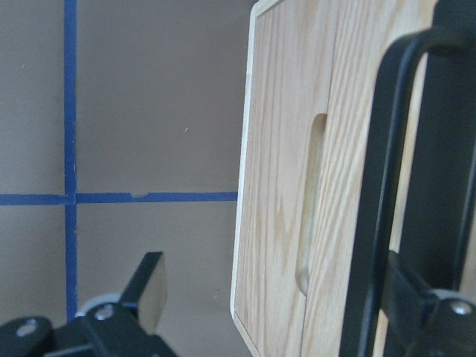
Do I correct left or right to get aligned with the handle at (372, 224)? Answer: right
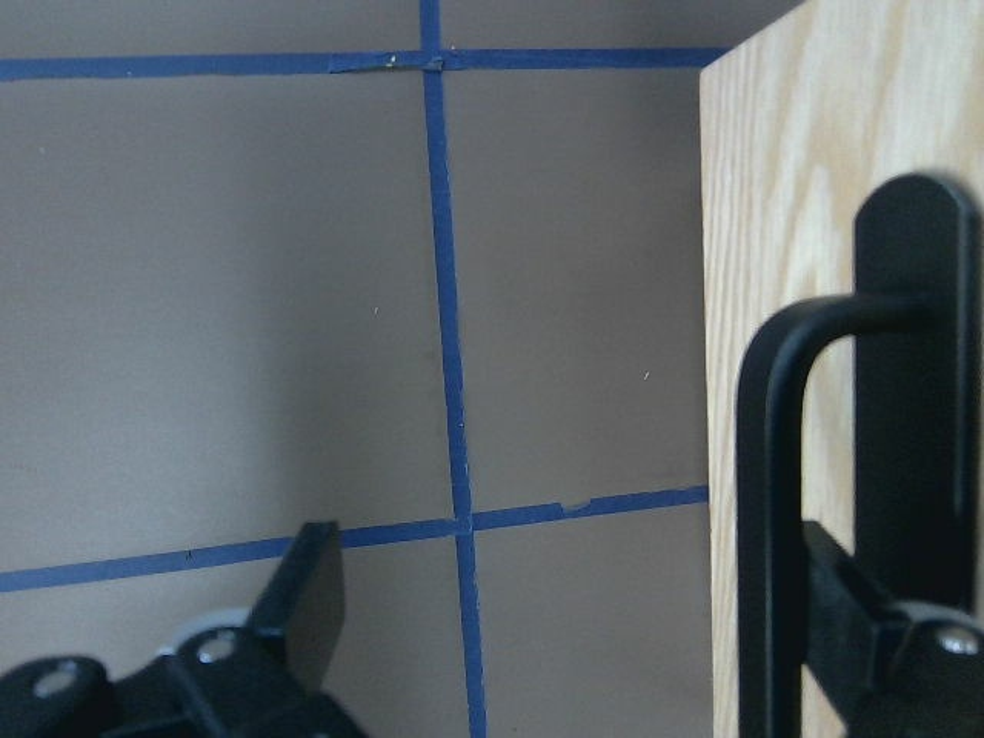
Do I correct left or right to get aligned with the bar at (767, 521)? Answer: right
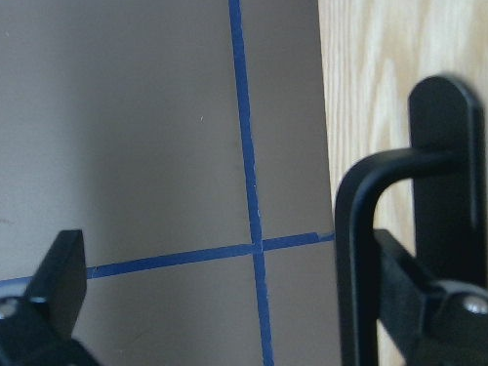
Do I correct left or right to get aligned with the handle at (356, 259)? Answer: right
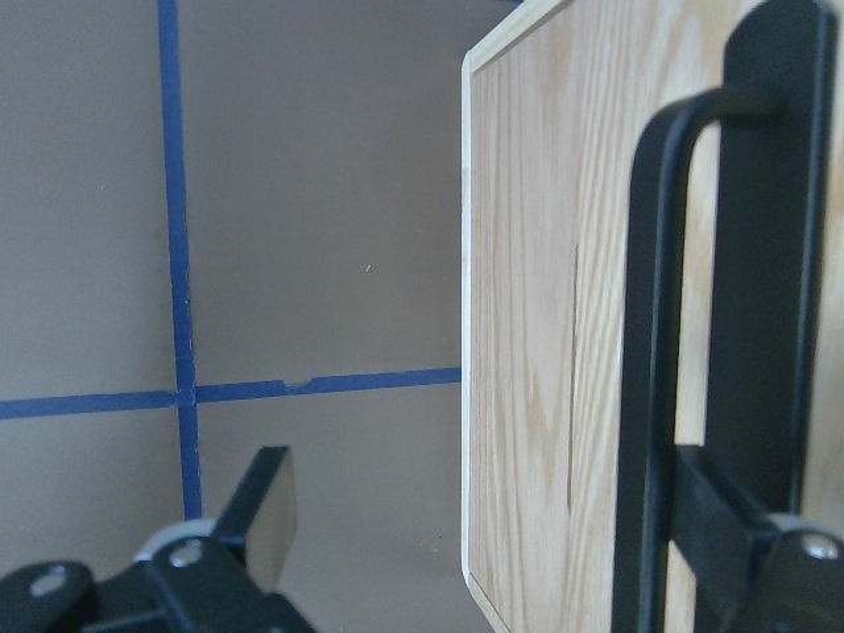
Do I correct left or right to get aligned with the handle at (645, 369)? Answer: right
